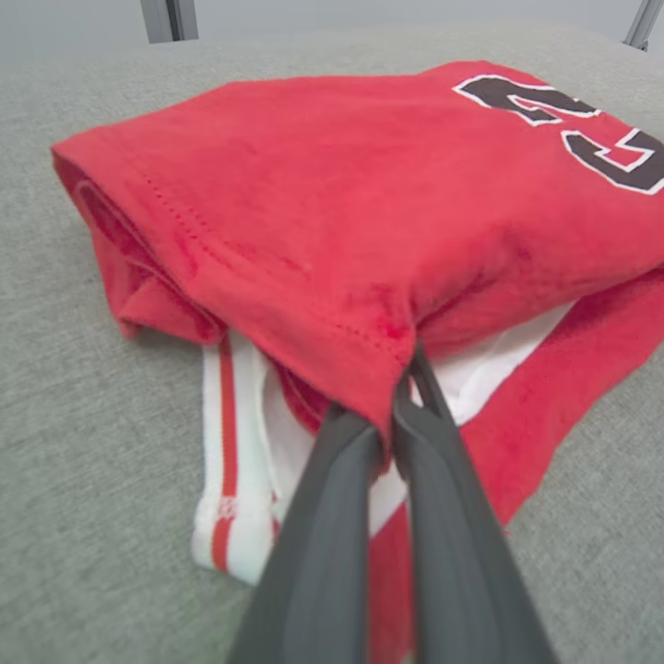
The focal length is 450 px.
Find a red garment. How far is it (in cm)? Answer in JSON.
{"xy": [337, 213], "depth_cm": 12.5}
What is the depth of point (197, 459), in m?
0.116
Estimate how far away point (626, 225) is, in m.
0.148
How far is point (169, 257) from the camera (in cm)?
11.3
